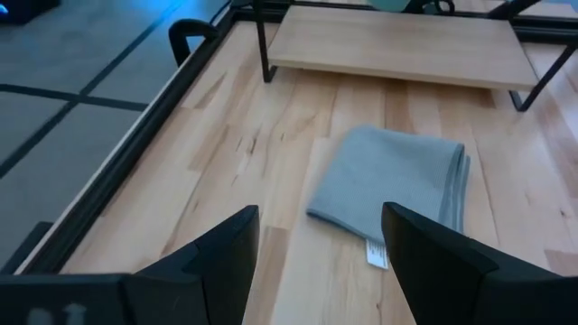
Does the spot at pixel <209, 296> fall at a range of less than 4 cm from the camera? No.
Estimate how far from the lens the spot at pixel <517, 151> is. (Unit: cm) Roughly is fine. Around 39 cm.
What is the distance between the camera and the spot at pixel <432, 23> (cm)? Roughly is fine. Around 52 cm.
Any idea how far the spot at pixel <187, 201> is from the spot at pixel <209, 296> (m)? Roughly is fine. Around 0.31 m.
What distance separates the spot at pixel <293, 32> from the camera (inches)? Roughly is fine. Around 20 in.
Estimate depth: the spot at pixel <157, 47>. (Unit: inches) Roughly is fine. Around 88 in.
